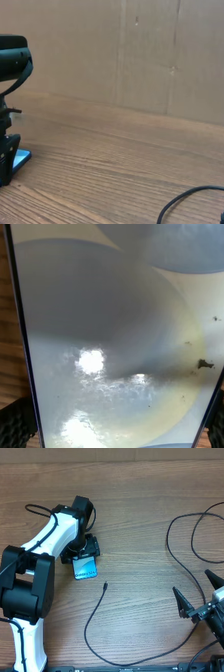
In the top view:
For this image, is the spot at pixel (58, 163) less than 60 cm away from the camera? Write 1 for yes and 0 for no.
1
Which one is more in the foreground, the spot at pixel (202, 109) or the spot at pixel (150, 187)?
spot at pixel (150, 187)
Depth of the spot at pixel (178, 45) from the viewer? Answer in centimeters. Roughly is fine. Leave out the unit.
58
